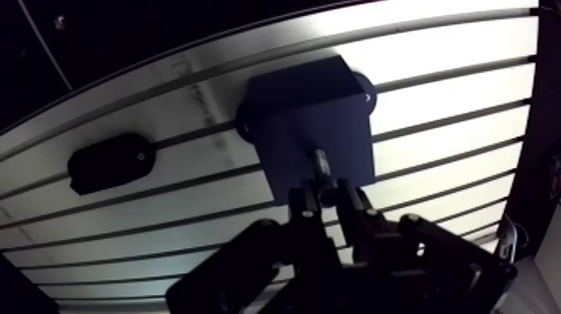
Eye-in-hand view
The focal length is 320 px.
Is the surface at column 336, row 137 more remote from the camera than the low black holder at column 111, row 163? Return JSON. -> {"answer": false}
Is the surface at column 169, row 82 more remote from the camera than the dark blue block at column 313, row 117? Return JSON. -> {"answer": true}
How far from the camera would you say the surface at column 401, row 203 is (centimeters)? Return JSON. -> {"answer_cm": 34}
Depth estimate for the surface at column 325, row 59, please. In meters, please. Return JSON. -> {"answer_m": 0.24}
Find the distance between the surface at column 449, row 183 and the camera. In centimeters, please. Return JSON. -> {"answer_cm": 32}
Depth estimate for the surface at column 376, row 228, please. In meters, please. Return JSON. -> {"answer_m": 0.12}
